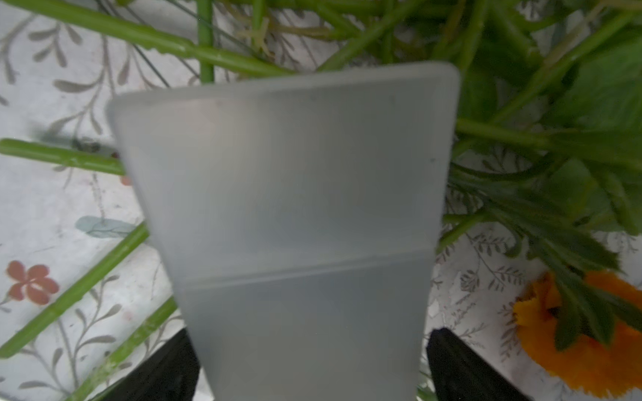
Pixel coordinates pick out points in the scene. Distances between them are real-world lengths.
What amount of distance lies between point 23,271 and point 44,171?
0.132ft

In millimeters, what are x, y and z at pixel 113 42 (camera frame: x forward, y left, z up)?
(88, 75, 53)

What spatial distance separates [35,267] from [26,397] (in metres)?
0.060

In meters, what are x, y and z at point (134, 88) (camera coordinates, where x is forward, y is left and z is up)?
(0.093, 0.071, 0.040)

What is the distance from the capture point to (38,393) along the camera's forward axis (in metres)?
0.111

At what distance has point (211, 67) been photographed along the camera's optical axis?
8.8 centimetres

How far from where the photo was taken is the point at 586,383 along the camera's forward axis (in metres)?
0.140

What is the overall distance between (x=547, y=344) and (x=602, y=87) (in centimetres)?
14.3

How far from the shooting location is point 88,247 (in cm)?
10.2

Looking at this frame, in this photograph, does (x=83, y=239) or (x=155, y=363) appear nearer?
(x=155, y=363)

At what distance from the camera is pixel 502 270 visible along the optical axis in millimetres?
159

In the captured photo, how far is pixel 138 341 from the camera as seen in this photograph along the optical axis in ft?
0.363

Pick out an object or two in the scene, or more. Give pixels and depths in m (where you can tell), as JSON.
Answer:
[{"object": "frosted flat plastic box", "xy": [300, 211]}, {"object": "stems", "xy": [93, 20], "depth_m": 0.077}]

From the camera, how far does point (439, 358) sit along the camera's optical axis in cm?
9.2

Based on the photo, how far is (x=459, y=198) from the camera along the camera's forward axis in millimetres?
137

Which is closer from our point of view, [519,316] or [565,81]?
[565,81]

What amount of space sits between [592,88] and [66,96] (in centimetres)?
18.7

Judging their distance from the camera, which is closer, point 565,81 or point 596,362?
point 565,81
